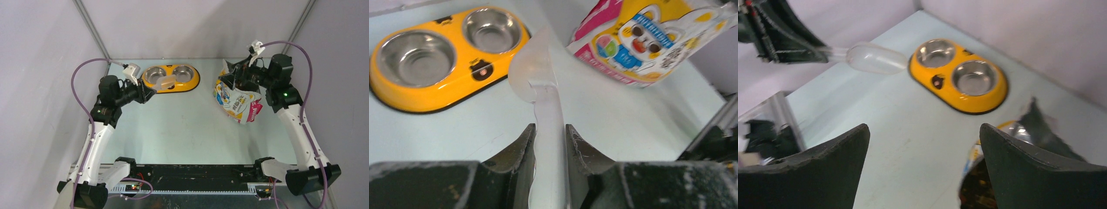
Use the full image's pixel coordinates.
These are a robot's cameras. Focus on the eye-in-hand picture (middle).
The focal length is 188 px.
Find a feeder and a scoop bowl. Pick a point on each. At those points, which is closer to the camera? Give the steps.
Feeder: at (456, 89), depth ~ 39.5 cm
Scoop bowl: at (532, 72), depth ~ 16.3 cm
Depths: 16.3 < 39.5
Answer: scoop bowl
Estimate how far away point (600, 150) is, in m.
0.465
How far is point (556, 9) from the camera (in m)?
0.607
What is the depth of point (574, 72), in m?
0.532
